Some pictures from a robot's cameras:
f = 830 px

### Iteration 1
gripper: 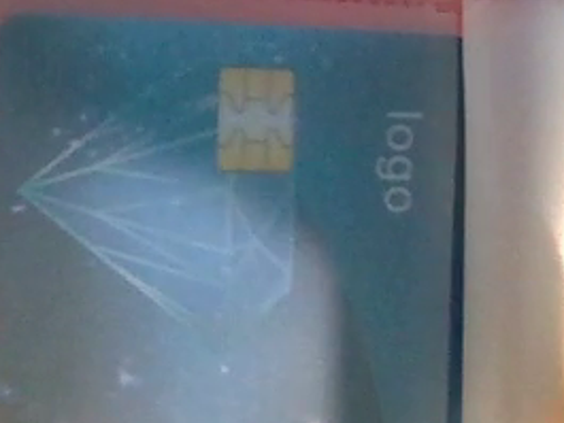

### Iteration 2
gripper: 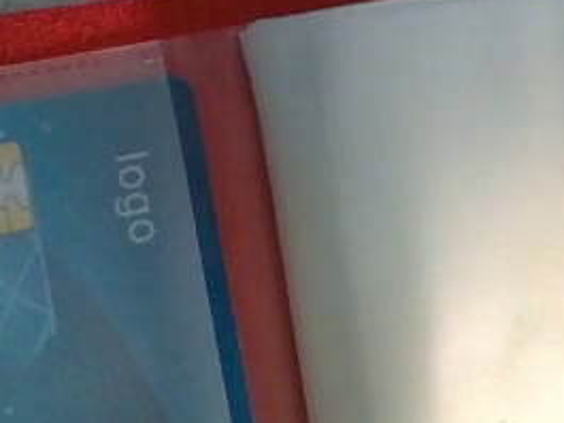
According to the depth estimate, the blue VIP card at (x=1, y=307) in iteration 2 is 4 in from the camera.

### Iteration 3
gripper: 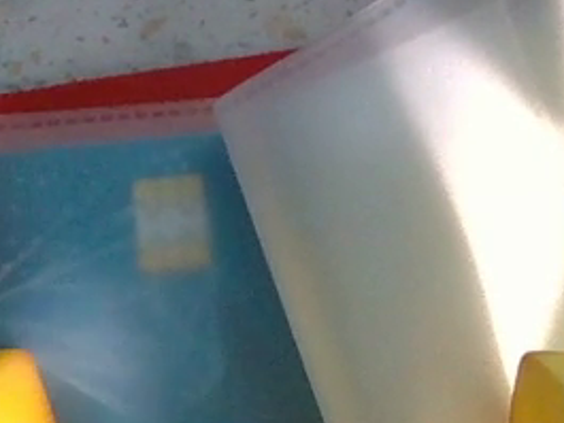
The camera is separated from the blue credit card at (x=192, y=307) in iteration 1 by 4 in.
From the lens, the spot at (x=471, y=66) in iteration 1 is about 4 in away.
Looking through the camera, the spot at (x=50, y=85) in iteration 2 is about 4 in away.
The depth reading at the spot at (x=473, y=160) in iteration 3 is 4 in.
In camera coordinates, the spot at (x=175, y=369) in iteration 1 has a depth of 4 in.
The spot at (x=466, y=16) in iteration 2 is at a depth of 4 in.
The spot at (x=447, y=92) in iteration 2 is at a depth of 4 in.
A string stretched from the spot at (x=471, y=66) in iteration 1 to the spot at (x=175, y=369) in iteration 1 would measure 2 in.
